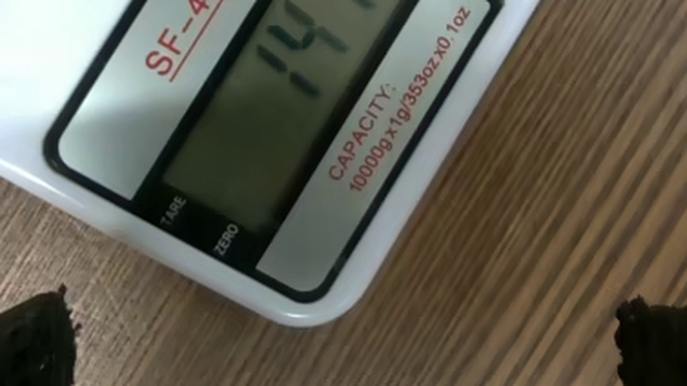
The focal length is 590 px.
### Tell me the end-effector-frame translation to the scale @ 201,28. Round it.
Left by 3 cm, up by 4 cm and forward by 3 cm.

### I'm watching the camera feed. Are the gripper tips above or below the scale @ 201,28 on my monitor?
Below.

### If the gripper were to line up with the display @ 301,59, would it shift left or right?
Left.

